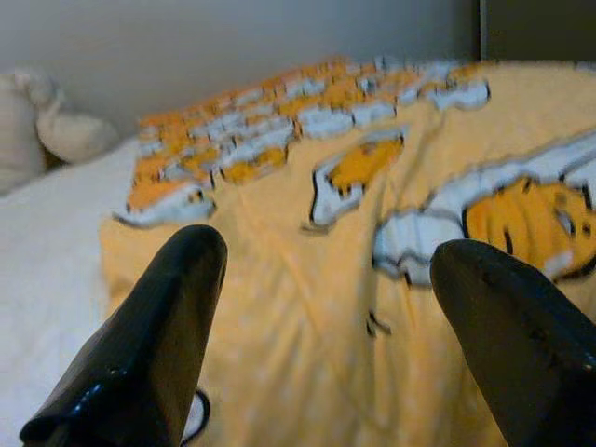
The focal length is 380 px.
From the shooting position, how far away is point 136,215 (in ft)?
1.527

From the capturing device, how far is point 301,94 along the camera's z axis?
3.385 ft

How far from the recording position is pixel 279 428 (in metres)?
0.288

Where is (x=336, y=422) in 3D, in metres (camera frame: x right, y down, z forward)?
(0.030, 0.156, 0.295)

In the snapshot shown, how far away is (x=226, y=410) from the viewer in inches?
11.47

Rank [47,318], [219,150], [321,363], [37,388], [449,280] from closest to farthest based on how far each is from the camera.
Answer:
[449,280], [321,363], [37,388], [47,318], [219,150]

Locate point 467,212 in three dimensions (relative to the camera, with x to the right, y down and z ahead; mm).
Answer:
(171, -9, 379)

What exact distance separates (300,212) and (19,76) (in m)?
1.103

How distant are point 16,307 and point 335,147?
502 millimetres

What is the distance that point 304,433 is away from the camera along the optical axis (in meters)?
0.290

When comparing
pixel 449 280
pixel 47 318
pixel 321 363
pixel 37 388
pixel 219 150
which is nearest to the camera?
pixel 449 280

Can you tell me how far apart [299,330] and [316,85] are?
902 mm

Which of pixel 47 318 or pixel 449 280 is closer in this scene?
pixel 449 280

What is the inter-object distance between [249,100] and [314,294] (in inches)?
38.03

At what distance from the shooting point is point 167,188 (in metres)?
0.678

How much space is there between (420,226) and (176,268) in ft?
1.105

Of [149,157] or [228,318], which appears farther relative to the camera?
[149,157]

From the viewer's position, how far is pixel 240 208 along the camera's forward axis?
0.510 meters

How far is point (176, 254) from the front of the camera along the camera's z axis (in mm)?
86

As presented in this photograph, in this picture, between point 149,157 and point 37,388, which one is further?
point 149,157

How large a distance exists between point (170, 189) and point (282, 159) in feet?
0.672

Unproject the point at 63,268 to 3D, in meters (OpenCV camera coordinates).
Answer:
(-0.344, 0.069, 0.556)

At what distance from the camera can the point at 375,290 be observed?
0.339m
